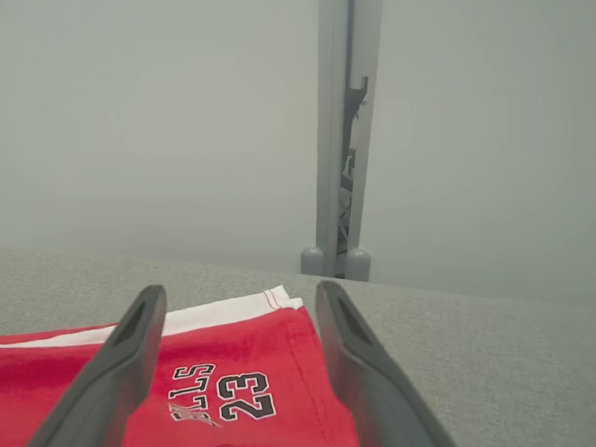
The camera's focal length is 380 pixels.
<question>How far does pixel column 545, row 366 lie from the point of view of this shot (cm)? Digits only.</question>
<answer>26.3</answer>
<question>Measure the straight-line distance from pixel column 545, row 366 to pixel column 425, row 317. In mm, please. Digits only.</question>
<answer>80</answer>
